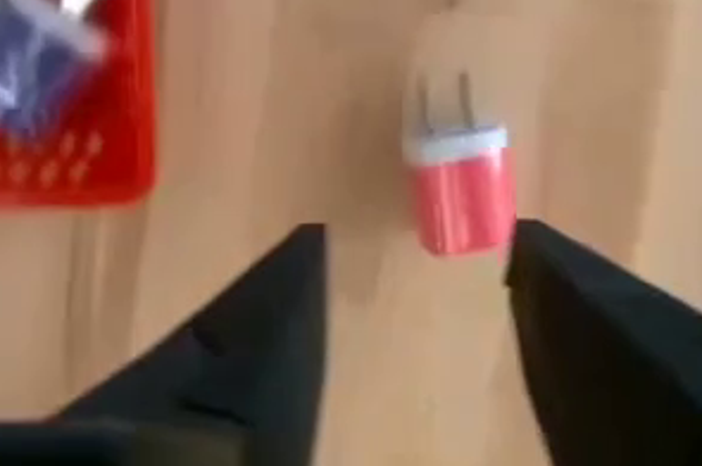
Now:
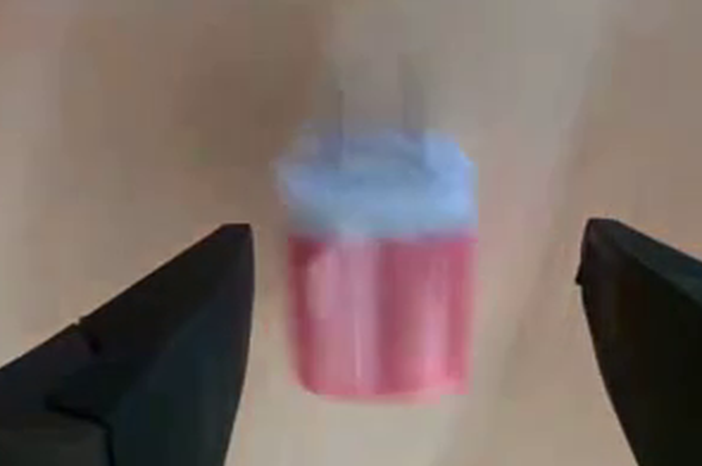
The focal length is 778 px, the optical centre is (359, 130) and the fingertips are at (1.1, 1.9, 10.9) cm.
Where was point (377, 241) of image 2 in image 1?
[459, 162]
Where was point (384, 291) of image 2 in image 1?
[468, 189]
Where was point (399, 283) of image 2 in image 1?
[475, 184]
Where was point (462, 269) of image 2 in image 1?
[507, 170]
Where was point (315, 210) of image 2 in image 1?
[424, 156]
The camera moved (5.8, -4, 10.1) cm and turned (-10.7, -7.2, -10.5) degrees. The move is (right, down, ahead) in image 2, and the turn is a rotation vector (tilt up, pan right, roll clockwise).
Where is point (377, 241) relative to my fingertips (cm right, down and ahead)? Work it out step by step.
In image 1: (459, 162)
Lens distortion: small
With the camera's turn undone = (459, 162) rotated by (10.7, 7.2, 10.5) degrees = (567, 43)
Parallax in y = 43 - 241 = -198 px
Pixels from centre = 43 - 130 = -87 px
Depth = (focal length · move down - pixels from centre · move ahead) / parallax = (778 · (-4) - (-87) · 10.1) / (-198) = (-3112 - (-878.7)) / (-198) = -2233.3 / (-198) = 11.3 cm
Right of the camera = (x - centre x) · depth / focal length = (377 - 359) · 11.3 / 778 = 0.3 cm
Down from the camera = (y - centre y) · depth / focal length = (241 - 130) · 11.3 / 778 = 1.6 cm
Offset = (right, down, depth) - fingertips = (0.3, 1.6, 11.3) - (1.1, 1.9, 10.9) = (-0.8, -0.3, 0.4) cm
Would the fingertips close on that exact spot? yes
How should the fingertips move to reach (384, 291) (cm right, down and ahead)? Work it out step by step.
In image 1: (468, 189)
Lens distortion: small
With the camera's turn undone = (468, 189) rotated by (10.7, 7.2, 10.5) degrees = (570, 72)
Parallax in y = 72 - 291 = -219 px
Pixels from centre = 72 - 130 = -58 px
Depth = (focal length · move down - pixels from centre · move ahead) / parallax = (778 · (-4) - (-58) · 10.1) / (-219) = (-3112 - (-585.8)) / (-219) = -2526.2 / (-219) = 11.5 cm
Right of the camera = (x - centre x) · depth / focal length = (384 - 359) · 11.5 / 778 = 0.4 cm
Down from the camera = (y - centre y) · depth / focal length = (291 - 130) · 11.5 / 778 = 2.4 cm
Offset = (right, down, depth) - fingertips = (0.4, 2.4, 11.5) - (1.1, 1.9, 10.9) = (-0.7, 0.5, 0.6) cm
Would the fingertips close on that exact spot? yes
